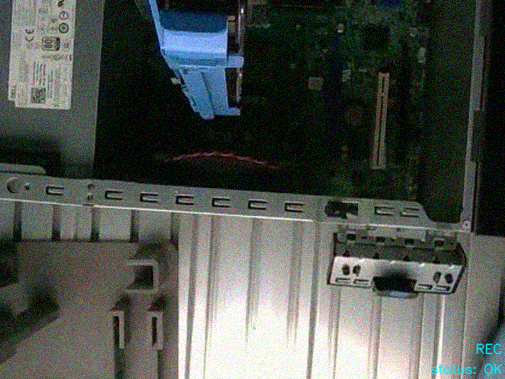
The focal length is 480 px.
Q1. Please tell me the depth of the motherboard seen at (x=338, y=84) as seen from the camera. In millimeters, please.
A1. 439 millimeters

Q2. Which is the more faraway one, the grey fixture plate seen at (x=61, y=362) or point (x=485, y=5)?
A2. the grey fixture plate seen at (x=61, y=362)

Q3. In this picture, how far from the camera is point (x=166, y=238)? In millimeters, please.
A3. 464 millimeters

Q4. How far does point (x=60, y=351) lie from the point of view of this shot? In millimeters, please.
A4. 461 millimeters

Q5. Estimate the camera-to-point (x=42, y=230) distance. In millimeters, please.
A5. 466 millimeters

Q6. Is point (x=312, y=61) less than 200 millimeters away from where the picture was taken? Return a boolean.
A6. false

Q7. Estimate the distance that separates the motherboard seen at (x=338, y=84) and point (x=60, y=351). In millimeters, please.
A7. 371 millimeters

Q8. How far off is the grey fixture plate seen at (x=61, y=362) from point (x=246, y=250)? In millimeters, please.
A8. 213 millimeters

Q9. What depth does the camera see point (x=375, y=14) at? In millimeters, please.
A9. 439 millimeters

